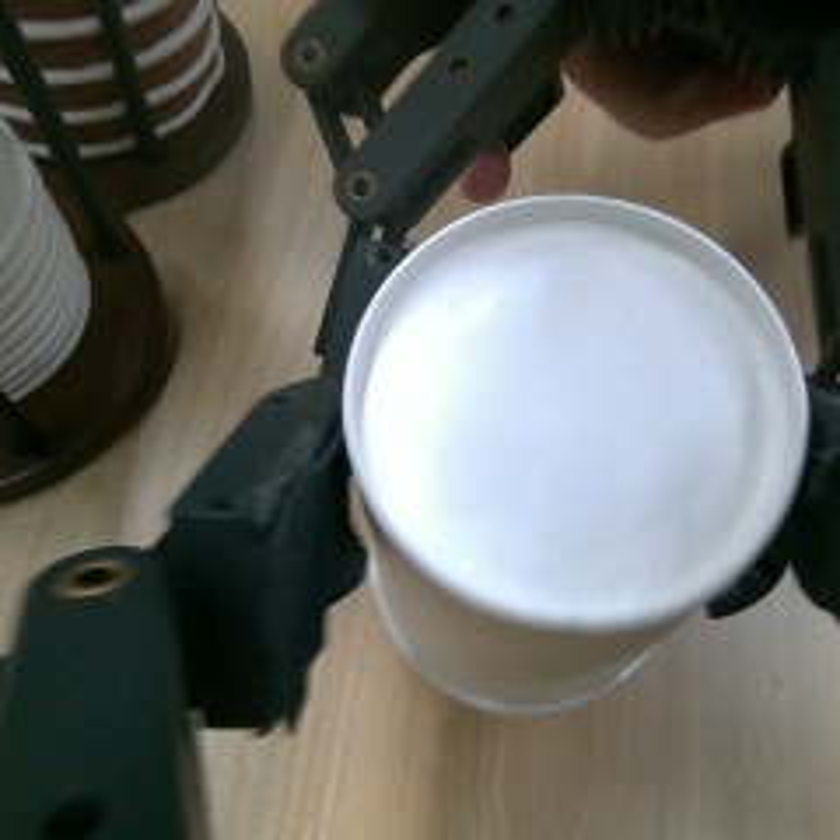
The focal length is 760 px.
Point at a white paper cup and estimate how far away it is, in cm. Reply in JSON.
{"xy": [579, 411], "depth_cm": 8.5}
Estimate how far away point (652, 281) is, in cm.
9.2
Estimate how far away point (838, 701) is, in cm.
21.2
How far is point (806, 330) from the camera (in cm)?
26.8
